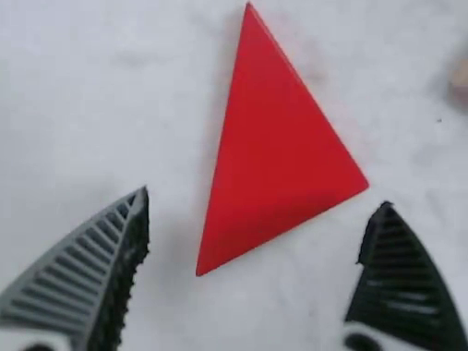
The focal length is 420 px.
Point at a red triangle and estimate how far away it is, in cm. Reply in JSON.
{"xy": [285, 168], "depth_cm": 14.0}
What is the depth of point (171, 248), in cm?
16.5
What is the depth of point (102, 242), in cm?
10.1
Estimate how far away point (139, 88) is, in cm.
14.7
